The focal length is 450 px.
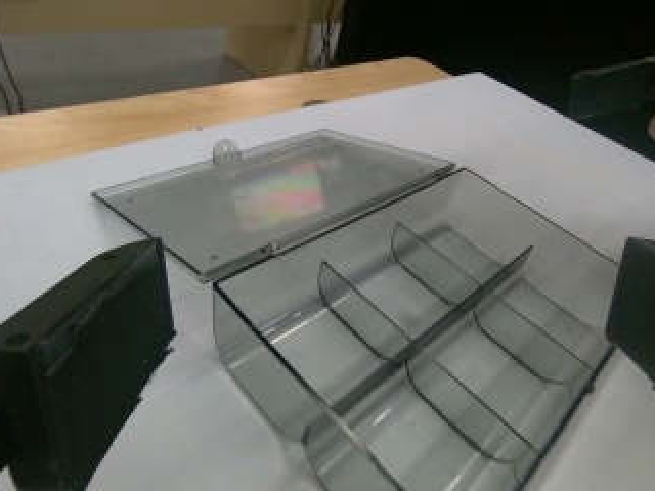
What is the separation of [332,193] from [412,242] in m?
0.074

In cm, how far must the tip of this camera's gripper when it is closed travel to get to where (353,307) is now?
10.8

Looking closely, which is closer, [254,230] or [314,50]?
[254,230]

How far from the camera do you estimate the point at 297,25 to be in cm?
171.4

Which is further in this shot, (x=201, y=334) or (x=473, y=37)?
(x=473, y=37)

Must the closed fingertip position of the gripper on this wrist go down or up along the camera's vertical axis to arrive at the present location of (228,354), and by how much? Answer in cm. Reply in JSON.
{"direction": "down", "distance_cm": 4.3}

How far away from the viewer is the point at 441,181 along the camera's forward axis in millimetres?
261

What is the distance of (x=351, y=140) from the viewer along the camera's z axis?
361 millimetres

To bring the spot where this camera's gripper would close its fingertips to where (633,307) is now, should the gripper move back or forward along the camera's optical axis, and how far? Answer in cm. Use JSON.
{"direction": "back", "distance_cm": 2.5}

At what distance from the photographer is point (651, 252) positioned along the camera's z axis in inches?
3.20

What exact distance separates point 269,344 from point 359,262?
0.344ft

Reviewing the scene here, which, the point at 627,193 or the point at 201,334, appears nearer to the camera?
the point at 201,334

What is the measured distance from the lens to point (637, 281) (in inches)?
3.34

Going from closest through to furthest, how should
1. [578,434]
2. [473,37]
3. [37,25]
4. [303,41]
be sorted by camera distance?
[578,434] < [473,37] < [37,25] < [303,41]

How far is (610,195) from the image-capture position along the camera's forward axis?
381mm

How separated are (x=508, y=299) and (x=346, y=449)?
16.1 centimetres

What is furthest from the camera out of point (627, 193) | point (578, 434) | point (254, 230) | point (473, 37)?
point (473, 37)

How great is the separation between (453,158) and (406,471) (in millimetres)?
275

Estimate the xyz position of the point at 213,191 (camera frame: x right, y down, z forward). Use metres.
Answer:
(-0.071, -0.034, 0.282)

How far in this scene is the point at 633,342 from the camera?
0.086 m

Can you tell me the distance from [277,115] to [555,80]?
82.3 cm

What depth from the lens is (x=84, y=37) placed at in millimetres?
2025

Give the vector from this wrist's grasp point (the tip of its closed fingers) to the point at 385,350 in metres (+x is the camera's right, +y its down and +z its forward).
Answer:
(0.014, 0.048, 0.099)

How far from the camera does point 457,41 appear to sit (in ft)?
3.759

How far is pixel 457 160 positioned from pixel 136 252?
1.113 ft

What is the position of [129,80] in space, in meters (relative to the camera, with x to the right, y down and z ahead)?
(-0.799, -0.668, 1.819)

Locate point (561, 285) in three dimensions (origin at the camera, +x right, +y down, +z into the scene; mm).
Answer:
(138, 24, 257)
